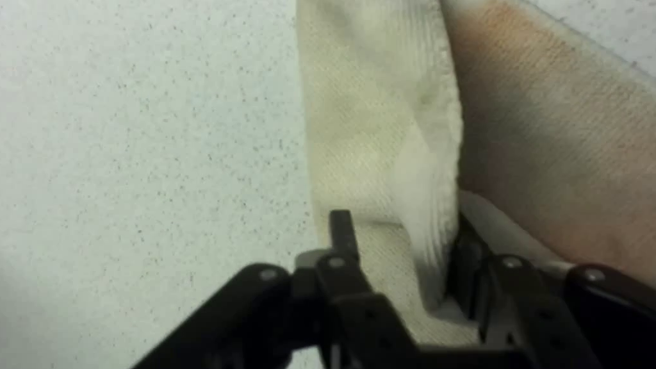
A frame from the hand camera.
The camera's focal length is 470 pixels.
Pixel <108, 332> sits 35 cm from the camera.
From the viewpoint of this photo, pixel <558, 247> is 18 cm away.
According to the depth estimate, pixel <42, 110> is 34 cm from the camera.
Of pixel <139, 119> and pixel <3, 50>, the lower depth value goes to pixel <139, 119>.
